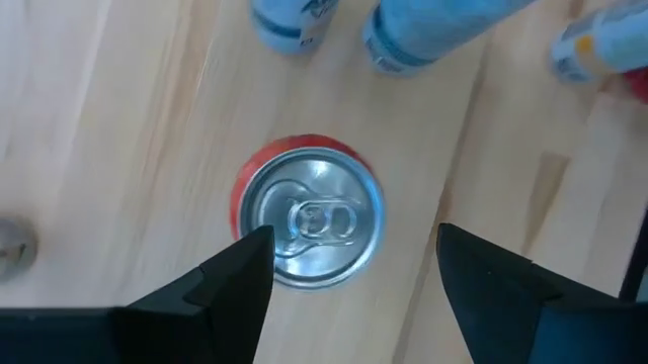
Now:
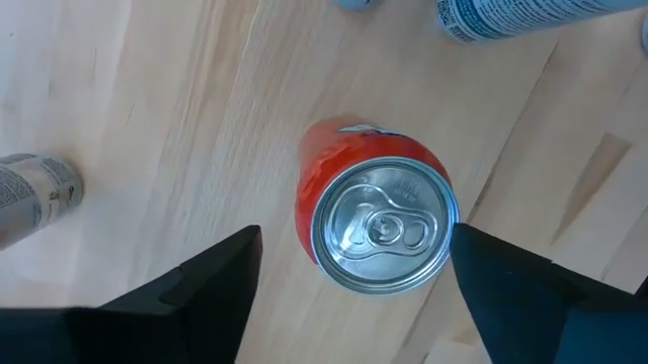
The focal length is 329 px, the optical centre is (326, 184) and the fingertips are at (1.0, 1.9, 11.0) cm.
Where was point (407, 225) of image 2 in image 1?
[333, 213]
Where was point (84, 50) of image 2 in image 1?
[46, 110]
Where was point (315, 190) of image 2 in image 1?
[240, 191]
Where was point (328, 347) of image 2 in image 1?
out of view
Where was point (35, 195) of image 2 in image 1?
out of view
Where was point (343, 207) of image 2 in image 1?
[268, 202]
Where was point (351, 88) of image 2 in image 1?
[295, 123]
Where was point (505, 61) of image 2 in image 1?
[435, 88]
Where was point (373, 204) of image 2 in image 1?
[297, 196]
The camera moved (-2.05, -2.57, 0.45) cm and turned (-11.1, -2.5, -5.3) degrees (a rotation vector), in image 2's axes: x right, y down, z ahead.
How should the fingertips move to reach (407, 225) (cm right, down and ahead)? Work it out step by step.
Match in image 1: (333, 213)
Lens distortion: small
Without the rotation = (333, 213) rotated by (11.1, 2.5, 5.3) degrees = (348, 150)
Disparity in y = 150 − 225 = -75 px
Pixels from centre = 150 − 184 = -34 px
Depth = (focal length × move down − pixels from centre × move ahead) ÷ disparity = (329 × (-2.57) − (-34) × 0.45) ÷ (-75) = (-845.53 − (-15.3)) ÷ (-75) = -830.23 ÷ (-75) = 11.1 cm
Right of the camera = (x − centre x) × depth ÷ focal length = (407 − 326) × 11.1 ÷ 329 = 2.7 cm
Down from the camera = (y − centre y) × depth ÷ focal length = (225 − 184) × 11.1 ÷ 329 = 1.4 cm
From the fingertips = (right, down, depth) − fingertips = (2.7, 1.4, 11.1) − (1.0, 1.9, 11.0) = (1.7, -0.5, 0.1) cm
Between the fingers? yes
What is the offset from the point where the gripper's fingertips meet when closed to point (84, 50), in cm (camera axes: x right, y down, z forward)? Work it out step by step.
Match in image 1: (46, 110)
Lens distortion: small
Without the rotation = (46, 110) rotated by (11.1, 2.5, 5.3) degrees = (62, 17)
Disparity in y = 17 − 50 = -33 px
Pixels from centre = 17 − 184 = -167 px
Depth = (focal length × move down − pixels from centre × move ahead) ÷ disparity = (329 × (-2.57) − (-167) × 0.45) ÷ (-33) = (-845.53 − (-75.15)) ÷ (-33) = -770.38 ÷ (-33) = 23.3 cm
Right of the camera ≈ -17.4 cm
Down from the camera ≈ -9.7 cm
From the fingertips = (right, down, depth) − fingertips = (-17.4, -9.7, 23.3) − (1.0, 1.9, 11.0) = (-18.4, -11.6, 12.3) cm
Between the fingers? no
